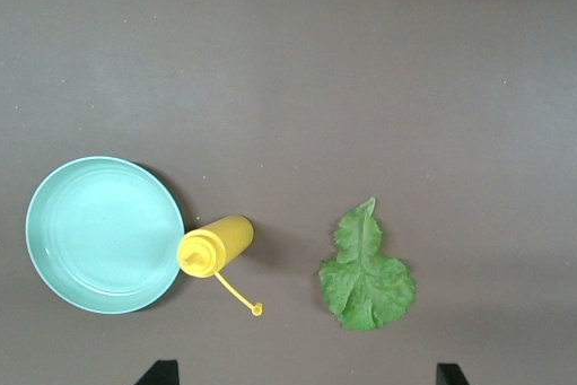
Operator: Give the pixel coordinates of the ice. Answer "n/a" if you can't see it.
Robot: n/a
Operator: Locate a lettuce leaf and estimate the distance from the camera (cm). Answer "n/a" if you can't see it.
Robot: <366, 272>, 55.2cm
